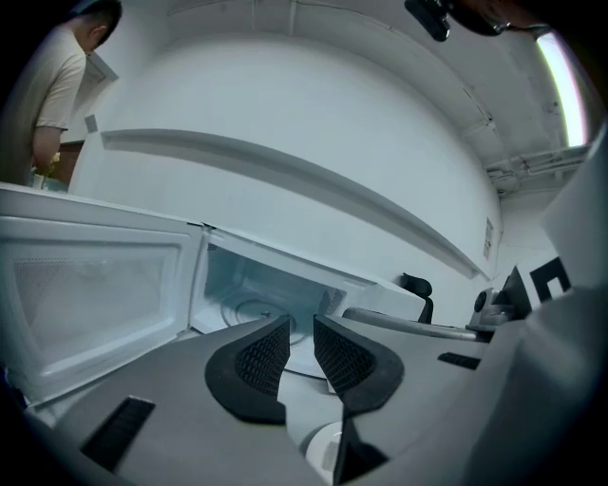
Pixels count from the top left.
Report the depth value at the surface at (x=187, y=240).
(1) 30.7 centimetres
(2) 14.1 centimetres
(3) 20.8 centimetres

3

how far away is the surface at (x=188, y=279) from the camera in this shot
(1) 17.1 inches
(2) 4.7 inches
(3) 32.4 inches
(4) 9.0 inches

4

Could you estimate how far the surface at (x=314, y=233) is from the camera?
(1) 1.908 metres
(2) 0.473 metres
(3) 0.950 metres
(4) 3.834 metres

3

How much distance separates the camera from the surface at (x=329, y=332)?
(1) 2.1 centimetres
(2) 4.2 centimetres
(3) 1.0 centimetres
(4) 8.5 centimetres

4

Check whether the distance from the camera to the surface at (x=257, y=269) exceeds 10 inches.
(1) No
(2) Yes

2

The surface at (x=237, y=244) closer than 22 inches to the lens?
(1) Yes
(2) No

1

